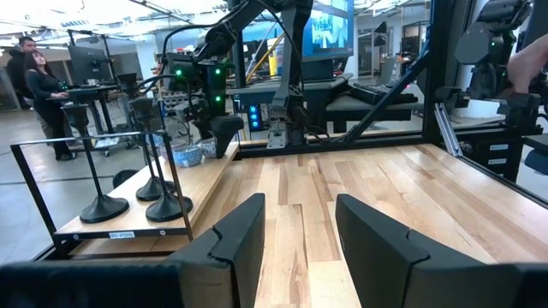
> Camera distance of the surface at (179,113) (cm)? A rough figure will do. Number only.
62
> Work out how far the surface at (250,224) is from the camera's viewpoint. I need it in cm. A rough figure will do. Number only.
8
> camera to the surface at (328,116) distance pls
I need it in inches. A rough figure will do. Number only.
53
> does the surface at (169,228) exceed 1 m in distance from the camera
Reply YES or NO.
NO
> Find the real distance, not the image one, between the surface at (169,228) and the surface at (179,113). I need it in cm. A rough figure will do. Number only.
27
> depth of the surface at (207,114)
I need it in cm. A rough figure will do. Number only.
63
